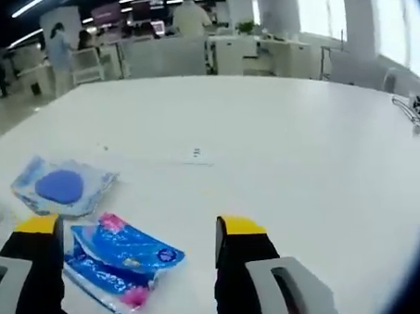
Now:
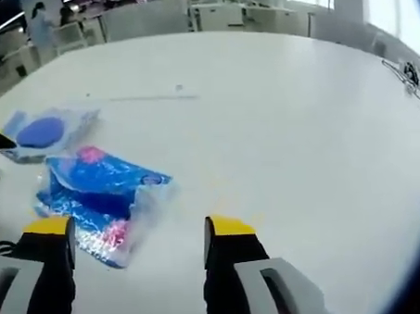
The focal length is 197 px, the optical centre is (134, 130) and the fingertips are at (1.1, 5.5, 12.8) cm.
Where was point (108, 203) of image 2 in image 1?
[128, 274]
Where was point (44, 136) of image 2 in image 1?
[64, 192]
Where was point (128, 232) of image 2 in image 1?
[146, 298]
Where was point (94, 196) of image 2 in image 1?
[116, 269]
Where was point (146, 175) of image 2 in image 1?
[162, 249]
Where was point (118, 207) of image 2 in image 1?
[137, 278]
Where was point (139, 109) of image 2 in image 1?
[157, 175]
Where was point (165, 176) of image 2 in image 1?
[179, 251]
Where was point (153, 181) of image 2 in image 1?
[169, 256]
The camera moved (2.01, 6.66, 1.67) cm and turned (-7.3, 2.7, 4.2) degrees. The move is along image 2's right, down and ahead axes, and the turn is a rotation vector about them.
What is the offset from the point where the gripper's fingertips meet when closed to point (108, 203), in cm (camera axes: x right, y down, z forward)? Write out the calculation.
Same point in image 1: (128, 274)
Lens distortion: too large to triangulate
Depth ≈ 16.8 cm
Right of the camera ≈ -2.4 cm
Down from the camera ≈ 6.6 cm
Offset = (right, down, depth) − fingertips = (-2.4, 6.6, 16.8) − (1.1, 5.5, 12.8) = (-3.5, 1.1, 4.0) cm
Would the fingertips close on that exact spot? no
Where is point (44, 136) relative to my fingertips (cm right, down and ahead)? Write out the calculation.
Same point in image 1: (64, 192)
Lens distortion: too large to triangulate
Depth ≈ 30.4 cm
Right of the camera ≈ -14.9 cm
Down from the camera ≈ 1.0 cm
Offset = (right, down, depth) − fingertips = (-14.9, 1.0, 30.4) − (1.1, 5.5, 12.8) = (-16.0, -4.5, 17.6) cm
Would the fingertips close on that exact spot? no
